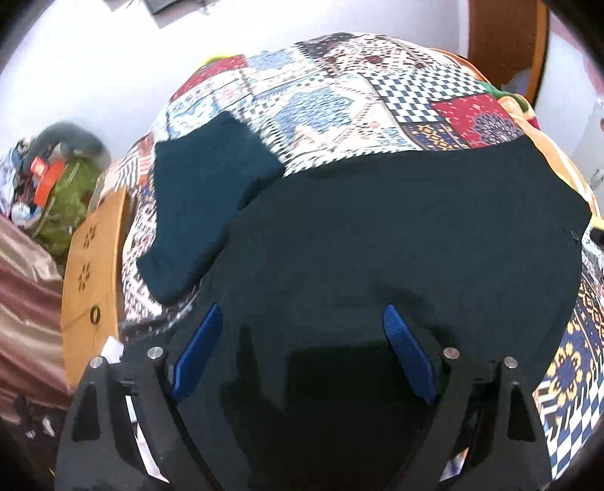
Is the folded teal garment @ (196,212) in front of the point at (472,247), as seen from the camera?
no
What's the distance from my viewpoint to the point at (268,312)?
14.4 cm
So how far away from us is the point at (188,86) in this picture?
46.9 cm
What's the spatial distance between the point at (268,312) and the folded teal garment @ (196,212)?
21.4 cm
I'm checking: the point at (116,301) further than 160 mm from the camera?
yes
